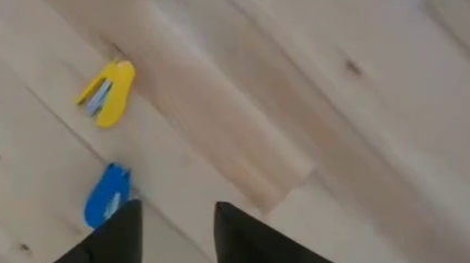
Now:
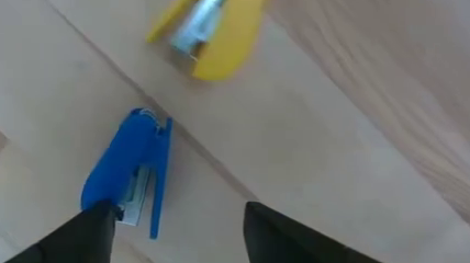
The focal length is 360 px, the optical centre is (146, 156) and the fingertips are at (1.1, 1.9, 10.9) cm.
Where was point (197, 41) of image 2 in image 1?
[98, 106]
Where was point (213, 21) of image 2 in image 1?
[106, 97]
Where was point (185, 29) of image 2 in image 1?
[92, 100]
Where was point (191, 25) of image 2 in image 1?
[96, 99]
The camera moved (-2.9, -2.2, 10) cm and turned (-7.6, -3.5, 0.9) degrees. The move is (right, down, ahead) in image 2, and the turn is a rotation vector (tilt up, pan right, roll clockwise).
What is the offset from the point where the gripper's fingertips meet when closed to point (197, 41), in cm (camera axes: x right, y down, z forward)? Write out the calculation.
Same point in image 1: (98, 106)
Lens distortion: small
Corrected for the turn = (98, 106) rotated by (7.6, 3.5, -0.9) degrees = (118, 57)
Disparity in x = 118 - 197 = -79 px
Pixels from centre = 118 - 146 = -28 px
Depth = (focal length * move right - pixels from centre * move ahead) / disparity = (360 * (-2.9) - (-28) * 10) / (-79) = (-1044 - (-280)) / (-79) = -764 / (-79) = 9.7 cm
Right of the camera = (x - centre x) * depth / focal length = (197 - 146) * 9.7 / 360 = 1.4 cm
Down from the camera = (y - centre y) * depth / focal length = (41 - 156) * 9.7 / 360 = -3.1 cm
From the fingertips = (right, down, depth) - fingertips = (1.4, -3.1, 9.7) - (1.1, 1.9, 10.9) = (0.3, -5.0, -1.2) cm
Would closing now pinch that exact spot? no
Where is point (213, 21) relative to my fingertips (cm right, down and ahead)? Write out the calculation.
Same point in image 1: (106, 97)
Lens distortion: small
Corrected for the turn = (106, 97) rotated by (7.6, 3.5, -0.9) degrees = (126, 47)
Disparity in x = 126 - 213 = -87 px
Pixels from centre = 126 - 146 = -20 px
Depth = (focal length * move right - pixels from centre * move ahead) / disparity = (360 * (-2.9) - (-20) * 10) / (-87) = (-1044 - (-200)) / (-87) = -844 / (-87) = 9.7 cm
Right of the camera = (x - centre x) * depth / focal length = (213 - 146) * 9.7 / 360 = 1.8 cm
Down from the camera = (y - centre y) * depth / focal length = (21 - 156) * 9.7 / 360 = -3.6 cm
From the fingertips = (right, down, depth) - fingertips = (1.8, -3.6, 9.7) - (1.1, 1.9, 10.9) = (0.7, -5.5, -1.2) cm
Would closing now pinch that exact spot? no
